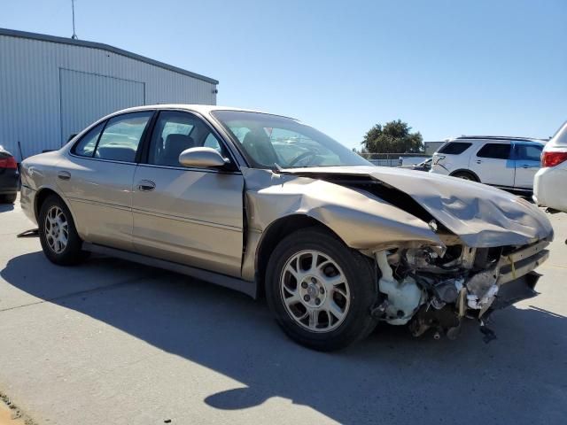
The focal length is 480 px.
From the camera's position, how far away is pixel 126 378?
2.80 meters

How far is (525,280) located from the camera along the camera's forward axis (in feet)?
11.5

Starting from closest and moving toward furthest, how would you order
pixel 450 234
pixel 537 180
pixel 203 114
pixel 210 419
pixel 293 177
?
1. pixel 210 419
2. pixel 450 234
3. pixel 293 177
4. pixel 203 114
5. pixel 537 180

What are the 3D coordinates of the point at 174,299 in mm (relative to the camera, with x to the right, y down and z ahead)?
(-948, 756, 4199)

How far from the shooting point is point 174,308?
3.99m

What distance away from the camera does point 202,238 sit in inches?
147

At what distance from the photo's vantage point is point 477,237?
9.19 feet

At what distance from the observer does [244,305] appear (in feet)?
13.4

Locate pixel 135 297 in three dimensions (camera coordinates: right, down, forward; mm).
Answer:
(-1285, 745, 4223)

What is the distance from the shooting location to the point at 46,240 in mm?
5223

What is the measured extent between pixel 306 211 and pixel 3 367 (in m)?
2.06

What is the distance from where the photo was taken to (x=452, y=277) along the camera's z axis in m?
2.91

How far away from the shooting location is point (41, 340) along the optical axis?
3289 millimetres

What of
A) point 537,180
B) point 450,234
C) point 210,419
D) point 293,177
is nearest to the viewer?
point 210,419

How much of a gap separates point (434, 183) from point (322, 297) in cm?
106

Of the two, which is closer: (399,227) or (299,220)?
(399,227)

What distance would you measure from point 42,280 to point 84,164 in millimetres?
1190

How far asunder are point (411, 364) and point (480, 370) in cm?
42

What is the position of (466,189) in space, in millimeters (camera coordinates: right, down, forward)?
(1228, -152, 3254)

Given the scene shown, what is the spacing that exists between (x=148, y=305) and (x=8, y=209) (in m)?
6.96

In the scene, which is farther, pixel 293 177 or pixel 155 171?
pixel 155 171

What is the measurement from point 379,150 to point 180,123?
2624 inches

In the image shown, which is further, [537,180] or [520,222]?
[537,180]
